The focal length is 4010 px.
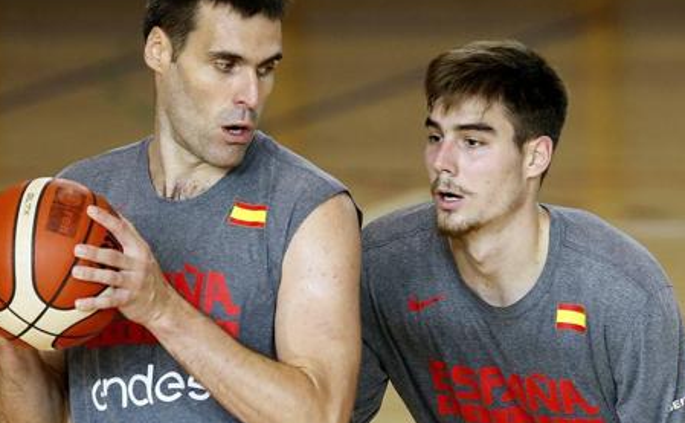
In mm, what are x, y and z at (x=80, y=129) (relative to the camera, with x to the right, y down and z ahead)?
(-1478, -464, 22578)

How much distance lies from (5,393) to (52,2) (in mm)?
21718

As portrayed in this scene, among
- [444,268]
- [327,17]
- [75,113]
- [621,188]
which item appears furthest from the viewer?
[327,17]

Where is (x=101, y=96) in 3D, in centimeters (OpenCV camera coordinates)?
(-146, -69, 2426)

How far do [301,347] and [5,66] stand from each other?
60.0 feet

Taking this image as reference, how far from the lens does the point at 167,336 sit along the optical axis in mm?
7278

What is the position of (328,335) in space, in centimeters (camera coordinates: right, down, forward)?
(-3, 23, 759)

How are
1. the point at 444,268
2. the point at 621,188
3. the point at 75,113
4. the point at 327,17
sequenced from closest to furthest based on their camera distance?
the point at 444,268 < the point at 621,188 < the point at 75,113 < the point at 327,17

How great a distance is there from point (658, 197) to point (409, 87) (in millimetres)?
5170

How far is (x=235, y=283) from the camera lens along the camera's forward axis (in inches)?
308

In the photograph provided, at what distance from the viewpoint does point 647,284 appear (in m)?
8.38

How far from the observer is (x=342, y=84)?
24.9 metres

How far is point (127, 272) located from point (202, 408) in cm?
77

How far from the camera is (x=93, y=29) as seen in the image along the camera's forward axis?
27.9m

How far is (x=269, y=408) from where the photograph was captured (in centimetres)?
737

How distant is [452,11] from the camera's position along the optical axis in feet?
92.1

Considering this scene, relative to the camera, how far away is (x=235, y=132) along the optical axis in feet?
25.5

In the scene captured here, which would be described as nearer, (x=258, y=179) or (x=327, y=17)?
(x=258, y=179)

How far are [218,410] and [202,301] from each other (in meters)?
0.22

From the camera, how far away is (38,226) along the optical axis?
7.44 metres

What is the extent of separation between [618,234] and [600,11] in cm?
1928

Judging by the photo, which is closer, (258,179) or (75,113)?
(258,179)

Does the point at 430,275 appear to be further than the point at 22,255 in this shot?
Yes
